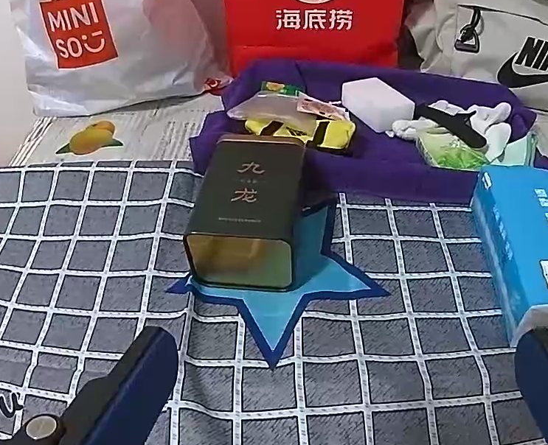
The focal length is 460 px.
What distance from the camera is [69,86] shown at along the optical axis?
1.678 ft

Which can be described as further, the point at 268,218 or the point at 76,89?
the point at 76,89

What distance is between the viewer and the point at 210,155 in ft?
1.325

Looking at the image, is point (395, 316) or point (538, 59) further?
point (538, 59)

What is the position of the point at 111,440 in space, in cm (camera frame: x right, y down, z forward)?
(-3.4, 4.3, 7.9)

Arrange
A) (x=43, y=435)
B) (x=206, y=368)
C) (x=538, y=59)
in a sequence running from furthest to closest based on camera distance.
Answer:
1. (x=538, y=59)
2. (x=206, y=368)
3. (x=43, y=435)

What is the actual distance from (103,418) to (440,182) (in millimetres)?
379

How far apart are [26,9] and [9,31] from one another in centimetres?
24.6

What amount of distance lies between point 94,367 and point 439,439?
0.805 ft

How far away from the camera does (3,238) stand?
0.400m

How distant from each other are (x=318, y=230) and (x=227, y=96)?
0.215m

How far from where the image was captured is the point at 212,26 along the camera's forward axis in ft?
2.074

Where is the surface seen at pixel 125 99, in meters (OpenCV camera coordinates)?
(-0.190, -0.151, 0.532)

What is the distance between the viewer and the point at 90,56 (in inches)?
18.53

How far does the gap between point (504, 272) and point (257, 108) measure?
296 mm

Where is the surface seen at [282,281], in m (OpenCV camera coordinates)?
(0.006, 0.045, 0.346)

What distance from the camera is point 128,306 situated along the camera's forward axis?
1.131ft

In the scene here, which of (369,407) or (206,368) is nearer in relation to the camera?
(369,407)

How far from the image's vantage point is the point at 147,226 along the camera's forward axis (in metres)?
0.399

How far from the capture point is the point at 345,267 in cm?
36.5

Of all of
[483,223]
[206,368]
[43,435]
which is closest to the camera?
[43,435]

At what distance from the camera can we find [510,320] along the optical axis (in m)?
0.295

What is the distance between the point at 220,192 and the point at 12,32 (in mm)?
573
